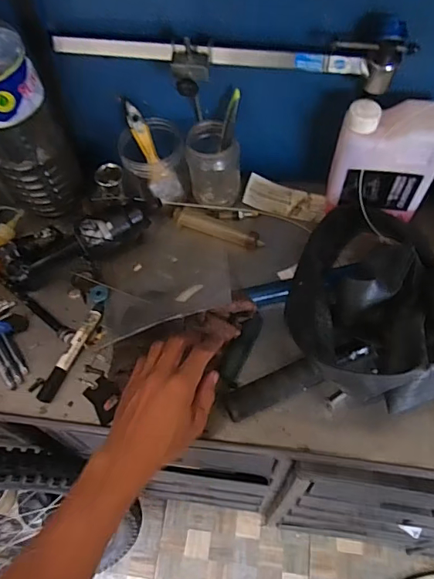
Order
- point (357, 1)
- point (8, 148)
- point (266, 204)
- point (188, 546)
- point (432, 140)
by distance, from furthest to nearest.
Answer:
point (188, 546) → point (266, 204) → point (8, 148) → point (432, 140) → point (357, 1)

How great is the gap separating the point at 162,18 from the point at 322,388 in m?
0.476

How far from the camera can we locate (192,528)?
121.1 centimetres

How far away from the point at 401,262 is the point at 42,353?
1.516 ft

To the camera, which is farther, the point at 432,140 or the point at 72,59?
the point at 72,59

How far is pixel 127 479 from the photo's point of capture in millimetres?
402

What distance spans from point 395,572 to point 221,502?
0.469 metres

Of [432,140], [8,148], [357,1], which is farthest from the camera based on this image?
[8,148]

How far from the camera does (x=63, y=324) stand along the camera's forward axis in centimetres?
61.1

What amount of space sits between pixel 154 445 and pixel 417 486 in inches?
14.69

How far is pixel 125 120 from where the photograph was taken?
63.6 cm

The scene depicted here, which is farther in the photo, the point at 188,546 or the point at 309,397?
the point at 188,546

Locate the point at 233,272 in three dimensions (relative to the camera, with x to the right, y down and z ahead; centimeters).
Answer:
(2.3, -2.3, 64.7)

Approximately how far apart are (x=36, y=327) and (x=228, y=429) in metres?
0.291

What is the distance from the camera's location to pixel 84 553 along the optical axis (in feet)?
1.201

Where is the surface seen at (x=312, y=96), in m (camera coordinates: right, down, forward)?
(0.125, -0.252, 0.602)

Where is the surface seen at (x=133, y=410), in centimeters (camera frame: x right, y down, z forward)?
(-8.0, 11.7, 44.5)

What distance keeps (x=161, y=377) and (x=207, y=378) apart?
0.196 ft

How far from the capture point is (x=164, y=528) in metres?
1.223

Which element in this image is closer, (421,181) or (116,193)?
(421,181)

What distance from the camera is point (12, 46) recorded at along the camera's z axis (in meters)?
0.515

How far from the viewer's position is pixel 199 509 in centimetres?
122.8

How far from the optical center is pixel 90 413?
21.84 inches
